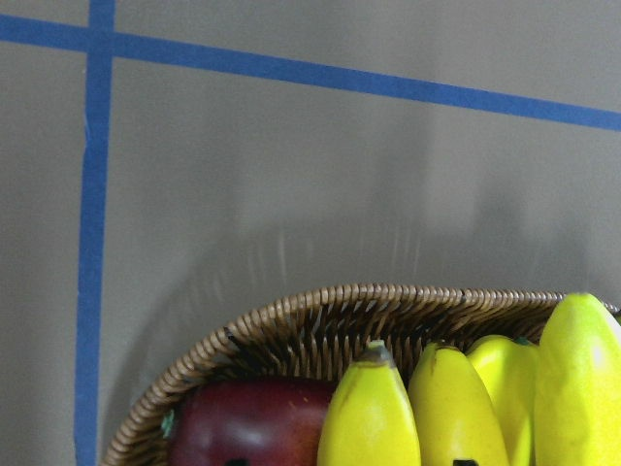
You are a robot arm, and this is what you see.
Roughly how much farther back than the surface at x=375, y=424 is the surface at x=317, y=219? 69 millimetres
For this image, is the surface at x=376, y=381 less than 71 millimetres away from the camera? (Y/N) N
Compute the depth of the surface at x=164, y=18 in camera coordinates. 193 millimetres
